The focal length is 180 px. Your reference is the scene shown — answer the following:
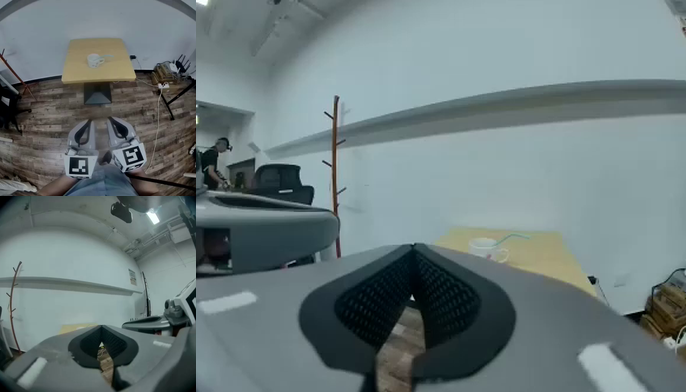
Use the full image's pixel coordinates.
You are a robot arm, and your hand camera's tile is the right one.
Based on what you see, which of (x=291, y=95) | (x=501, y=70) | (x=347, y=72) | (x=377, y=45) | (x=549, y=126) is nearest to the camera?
(x=501, y=70)

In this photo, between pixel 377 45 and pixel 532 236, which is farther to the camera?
pixel 377 45

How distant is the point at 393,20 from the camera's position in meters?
0.910

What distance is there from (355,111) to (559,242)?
4.838ft

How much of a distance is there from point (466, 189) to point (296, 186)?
1.066 metres

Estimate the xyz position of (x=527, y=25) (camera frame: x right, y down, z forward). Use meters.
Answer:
(0.515, -0.873, 0.651)

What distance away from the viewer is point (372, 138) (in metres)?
1.257

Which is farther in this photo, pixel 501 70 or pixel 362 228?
pixel 362 228

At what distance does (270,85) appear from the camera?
1816mm

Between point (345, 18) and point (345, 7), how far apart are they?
0.731 ft

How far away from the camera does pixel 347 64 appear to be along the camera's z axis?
1107 mm

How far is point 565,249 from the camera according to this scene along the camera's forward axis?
684mm

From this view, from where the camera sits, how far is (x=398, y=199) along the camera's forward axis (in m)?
1.230

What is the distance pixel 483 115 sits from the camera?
0.960 m

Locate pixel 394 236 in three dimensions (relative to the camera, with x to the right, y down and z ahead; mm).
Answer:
(-331, 299, 1280)

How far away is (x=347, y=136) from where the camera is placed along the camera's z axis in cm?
135.4

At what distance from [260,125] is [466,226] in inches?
134.23

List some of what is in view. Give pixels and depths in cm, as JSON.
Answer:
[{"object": "cup", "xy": [483, 246], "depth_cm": 63.4}]
